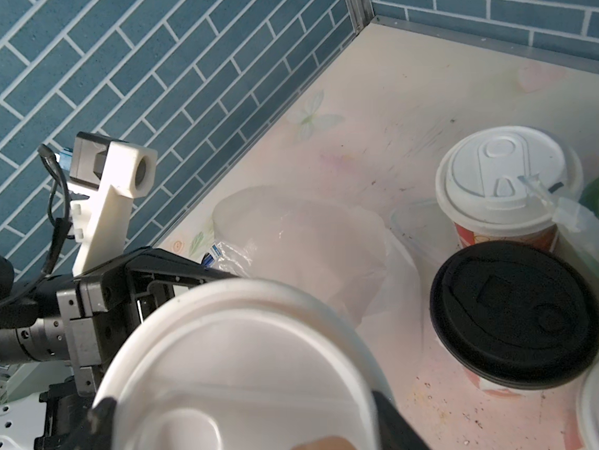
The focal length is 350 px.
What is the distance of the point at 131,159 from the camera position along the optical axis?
18.4 cm

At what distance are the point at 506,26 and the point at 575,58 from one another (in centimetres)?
10.1

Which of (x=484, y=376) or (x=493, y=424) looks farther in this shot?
(x=493, y=424)

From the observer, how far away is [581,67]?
53.3cm

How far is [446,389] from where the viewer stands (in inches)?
16.05

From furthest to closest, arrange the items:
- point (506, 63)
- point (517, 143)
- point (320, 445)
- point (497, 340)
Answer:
point (506, 63) → point (517, 143) → point (497, 340) → point (320, 445)

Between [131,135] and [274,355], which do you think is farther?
[131,135]

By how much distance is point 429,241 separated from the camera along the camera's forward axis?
48.5 centimetres

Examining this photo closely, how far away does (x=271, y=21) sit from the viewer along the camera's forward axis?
2.107ft

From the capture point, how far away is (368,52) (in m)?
0.68

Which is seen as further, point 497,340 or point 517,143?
point 517,143

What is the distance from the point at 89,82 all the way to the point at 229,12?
26.1 cm

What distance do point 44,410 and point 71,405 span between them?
0.03 metres

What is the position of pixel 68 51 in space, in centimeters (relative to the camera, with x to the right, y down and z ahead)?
(-33.1, -23.3, 44.4)

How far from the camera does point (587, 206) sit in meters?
0.31

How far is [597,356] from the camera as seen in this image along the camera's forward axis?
0.24 m

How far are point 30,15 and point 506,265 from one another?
575 mm

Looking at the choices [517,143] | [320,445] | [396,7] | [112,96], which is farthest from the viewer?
[396,7]

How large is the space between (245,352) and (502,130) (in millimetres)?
300

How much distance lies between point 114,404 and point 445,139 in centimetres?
54.7

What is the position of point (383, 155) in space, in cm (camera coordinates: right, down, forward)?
(12.1, -10.0, 56.8)

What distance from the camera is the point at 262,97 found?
0.71 meters

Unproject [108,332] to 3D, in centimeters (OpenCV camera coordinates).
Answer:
(-10.7, 5.6, 18.3)
